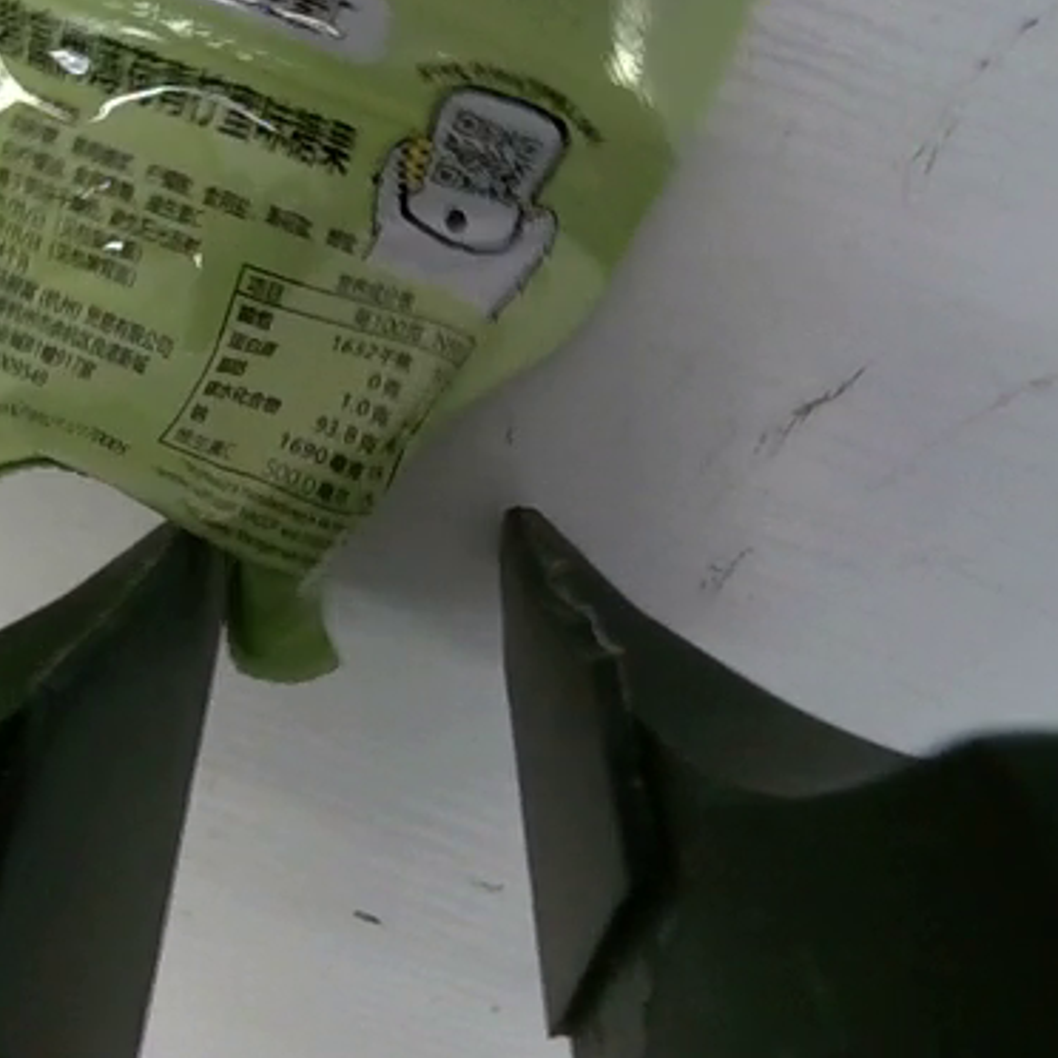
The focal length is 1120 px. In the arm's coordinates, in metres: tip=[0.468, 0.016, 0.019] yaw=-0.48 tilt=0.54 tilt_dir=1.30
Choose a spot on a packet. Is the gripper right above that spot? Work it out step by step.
Packet: pixel (209, 166)
Spot straight below the gripper: (363, 525)
Error right in the picture: about -0.010 m
Error up in the picture: about 0.052 m
Picture right, in the arm's axes = (cos(yaw), sin(yaw)) = (cos(-0.48), sin(-0.48)) = (0.887, -0.462)
Picture up, in the arm's axes = (-sin(yaw), cos(yaw)) = (0.462, 0.887)
Move = error right * picture right + error up * picture up = -0.010 * (0.887, -0.462) + 0.052 * (0.462, 0.887) = (0.015, 0.051) m
New position = tip + move = (0.468, 0.016) + (0.015, 0.051) = (0.483, 0.067) m
Length of the move = sqrt(0.015^2 + 0.051^2) = 0.053 m
Lined up (within 0.02 m)? 0.053 >= 0.02, so no
